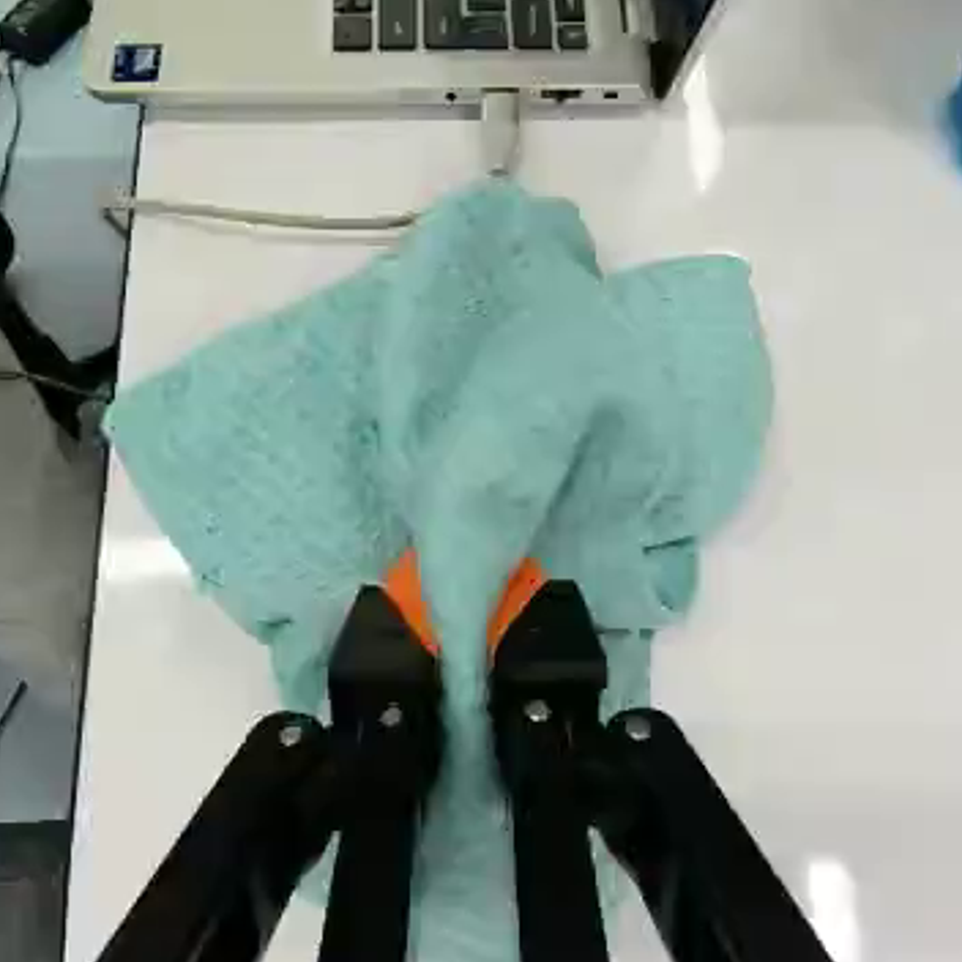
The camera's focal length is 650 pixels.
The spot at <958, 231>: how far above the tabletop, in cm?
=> Relative to the tabletop, the height of the spot at <958, 231> is 0.0 cm.
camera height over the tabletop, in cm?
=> The camera is 21.0 cm above the tabletop.
